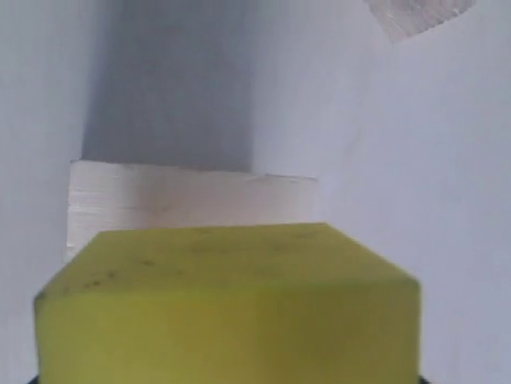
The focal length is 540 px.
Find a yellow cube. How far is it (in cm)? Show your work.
Pixel: (231, 373)
Endpoints: (40, 375), (419, 375)
Size in the image = 419 - 40 = 379 px
Physical size ~ 5.6 cm
Distance = focal length * physical size / size in the image = 540 * 5.6 / 379 = 8.0 cm
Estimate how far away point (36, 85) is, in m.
0.24
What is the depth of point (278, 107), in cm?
25.9
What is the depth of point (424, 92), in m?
0.28
